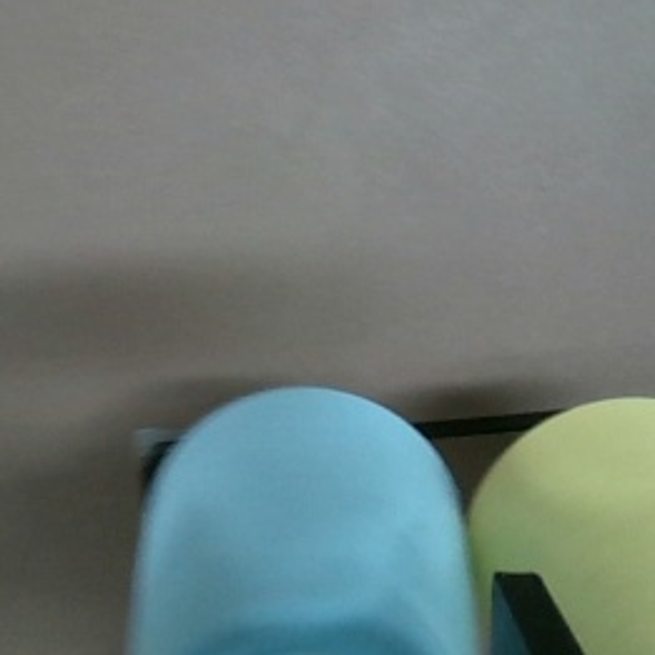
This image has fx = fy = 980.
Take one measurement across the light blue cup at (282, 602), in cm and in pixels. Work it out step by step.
Physical span ≈ 6.6 cm
Opposite edges: (131, 602), (473, 602)
Span in pixels = 473 - 131 = 342 px
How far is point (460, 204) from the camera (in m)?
0.31
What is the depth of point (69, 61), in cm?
30.3
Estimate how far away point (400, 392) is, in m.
0.31
